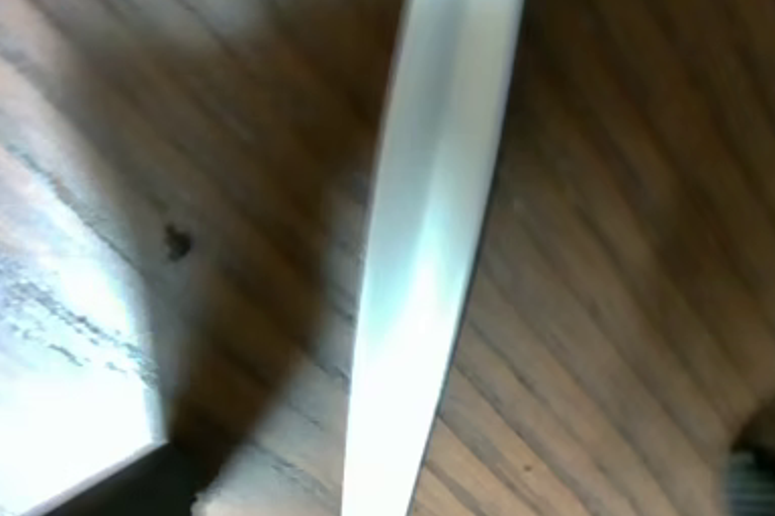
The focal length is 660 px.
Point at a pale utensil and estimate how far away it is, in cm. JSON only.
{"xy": [446, 94], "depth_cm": 6.7}
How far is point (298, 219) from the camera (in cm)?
7.5
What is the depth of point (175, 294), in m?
0.080
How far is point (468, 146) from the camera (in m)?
0.070
